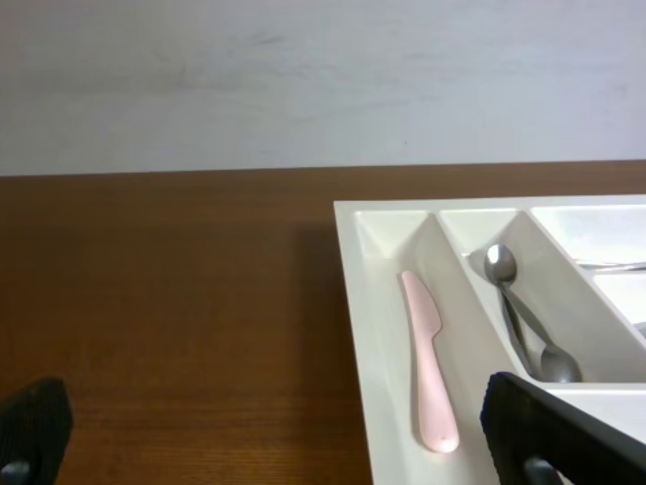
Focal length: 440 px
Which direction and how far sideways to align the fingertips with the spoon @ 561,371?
Right by 19.3 centimeters.
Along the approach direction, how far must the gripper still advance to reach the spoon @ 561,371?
~15.8 centimeters.
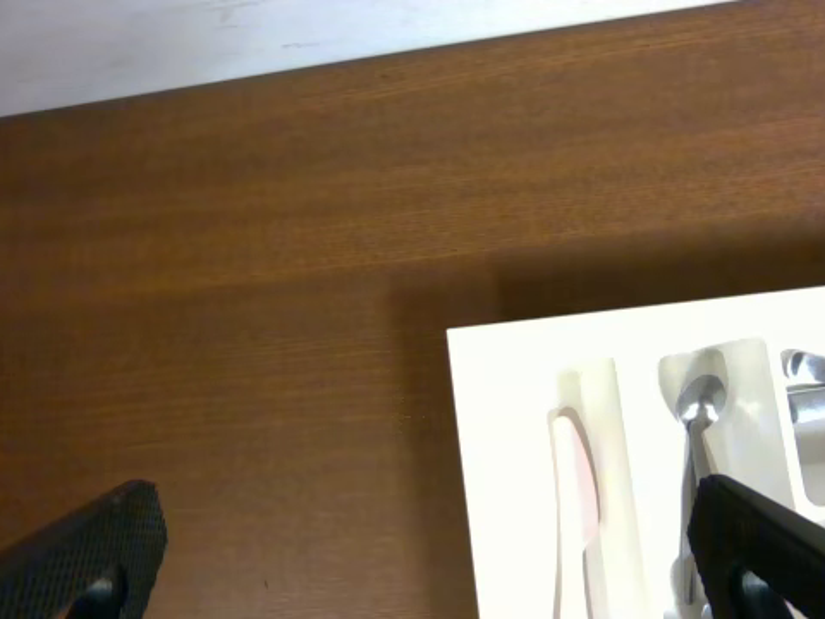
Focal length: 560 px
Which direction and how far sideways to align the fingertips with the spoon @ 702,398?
Right by 16.7 centimeters.
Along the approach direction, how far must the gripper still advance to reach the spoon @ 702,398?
~21.5 centimeters.
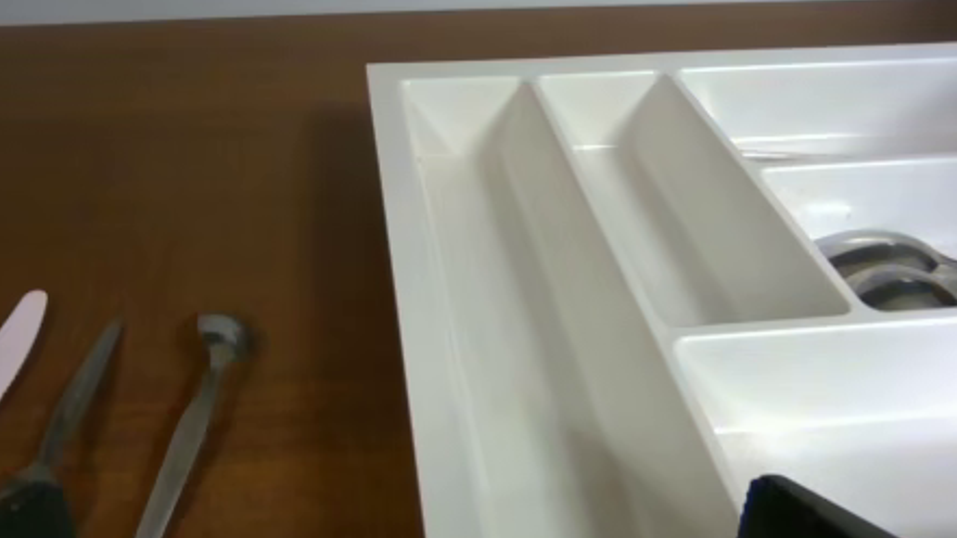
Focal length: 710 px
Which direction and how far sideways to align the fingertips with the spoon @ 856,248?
Right by 22.1 centimeters.
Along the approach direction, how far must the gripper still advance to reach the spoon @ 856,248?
~24.8 centimeters.
